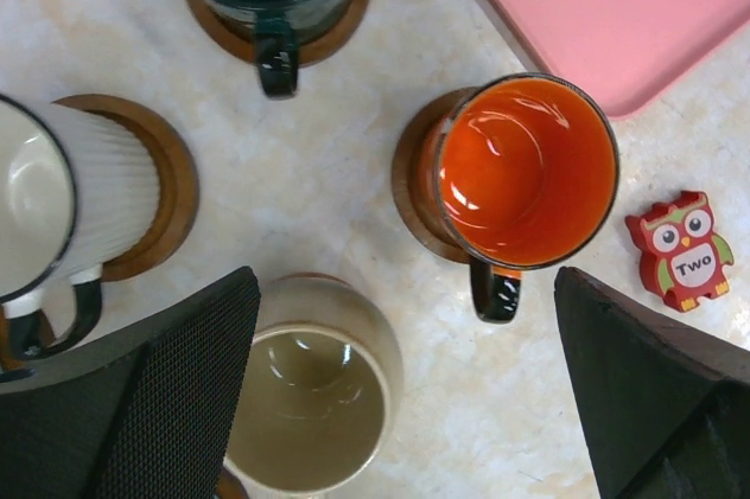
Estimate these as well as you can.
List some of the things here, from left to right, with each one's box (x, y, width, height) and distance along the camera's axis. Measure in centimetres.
black plastic object: [8, 280, 95, 80]; 21.9 cm
round wooden coaster: [55, 94, 144, 187]; 29.9 cm
beige mug: [224, 274, 179, 223]; 32.1 cm
round wooden coaster: [392, 88, 84, 175]; 31.3 cm
orange mug: [411, 73, 208, 251]; 31.4 cm
black plastic object: [470, 257, 51, 67]; 25.1 cm
red owl toy: [625, 191, 108, 122]; 32.5 cm

